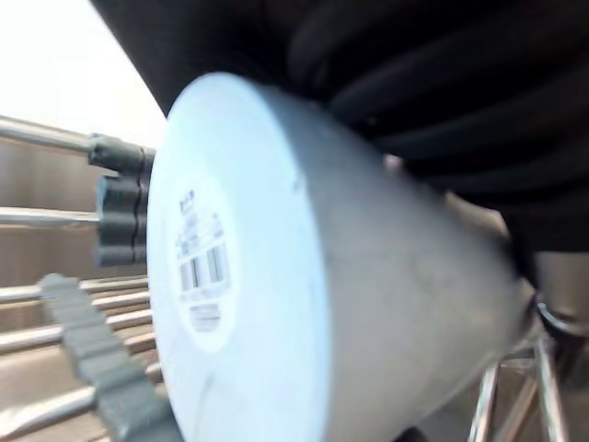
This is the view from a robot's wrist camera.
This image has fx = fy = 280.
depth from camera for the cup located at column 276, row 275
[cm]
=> It's roughly 5.0 cm from the lens.
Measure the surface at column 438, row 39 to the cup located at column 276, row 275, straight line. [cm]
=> They're about 4.8 cm apart.
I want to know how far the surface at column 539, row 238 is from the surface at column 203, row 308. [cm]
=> roughly 8.0 cm
